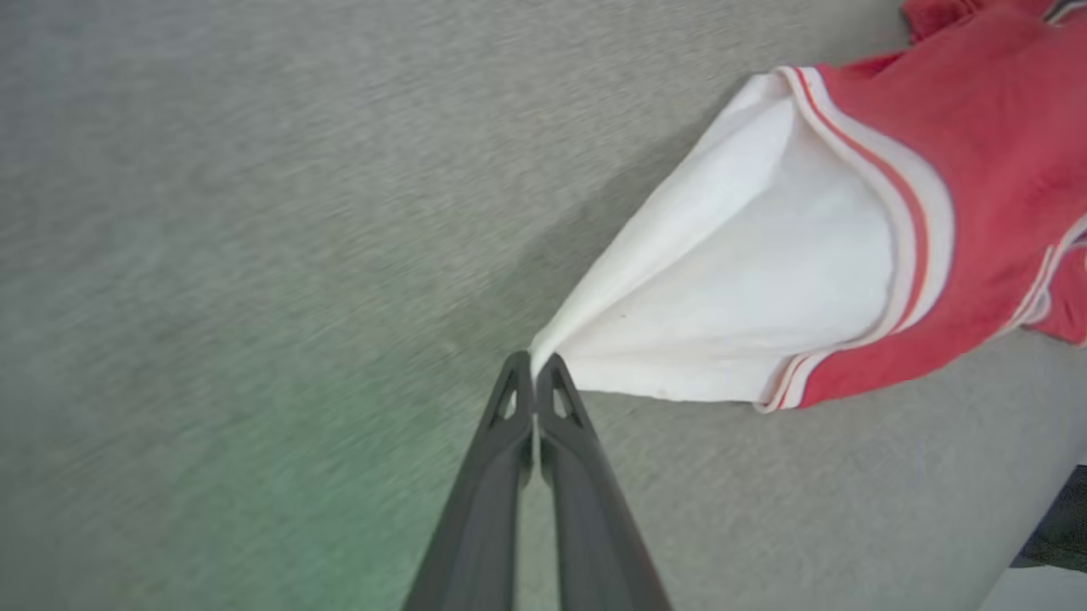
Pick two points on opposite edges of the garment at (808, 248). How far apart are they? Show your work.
Real size ≈ 14.2 cm
Edges: (808, 67), (808, 406)
Size in the image = 406 − 67 = 339 px
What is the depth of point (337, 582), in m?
0.12
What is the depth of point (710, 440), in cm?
15.0
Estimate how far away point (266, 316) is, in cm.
12.5
